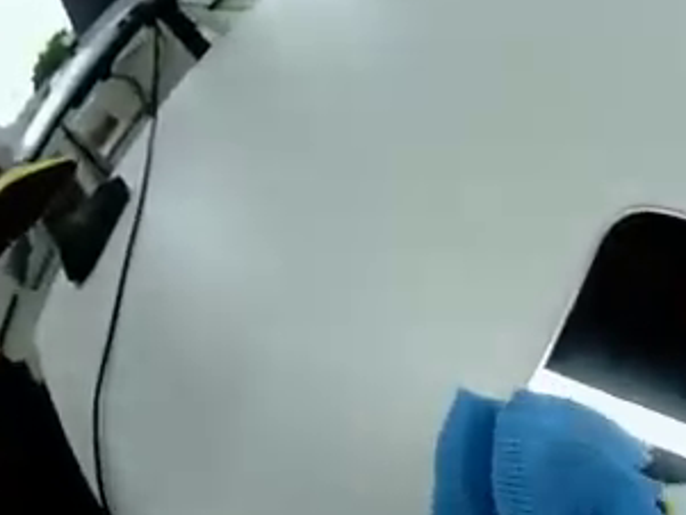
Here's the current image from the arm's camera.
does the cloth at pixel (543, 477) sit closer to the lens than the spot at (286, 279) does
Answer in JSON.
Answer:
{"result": true}
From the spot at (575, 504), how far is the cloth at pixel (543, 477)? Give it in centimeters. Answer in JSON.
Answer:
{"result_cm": 1.0}
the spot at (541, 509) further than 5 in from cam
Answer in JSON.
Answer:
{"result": false}
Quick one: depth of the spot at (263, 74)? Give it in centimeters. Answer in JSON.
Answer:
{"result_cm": 38.7}
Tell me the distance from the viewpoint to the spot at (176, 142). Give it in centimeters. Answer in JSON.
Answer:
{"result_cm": 42.0}
